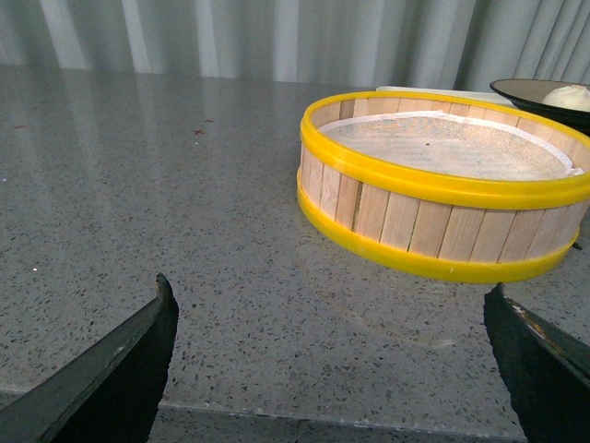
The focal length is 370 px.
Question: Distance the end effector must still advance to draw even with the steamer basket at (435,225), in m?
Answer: 0.107 metres.

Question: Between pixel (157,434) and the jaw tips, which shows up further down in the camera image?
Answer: Pixel (157,434).

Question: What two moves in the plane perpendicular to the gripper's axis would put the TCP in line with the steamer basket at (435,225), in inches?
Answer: 2.9 inches to the right and 1.4 inches down.

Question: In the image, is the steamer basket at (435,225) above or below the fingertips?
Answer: Above.

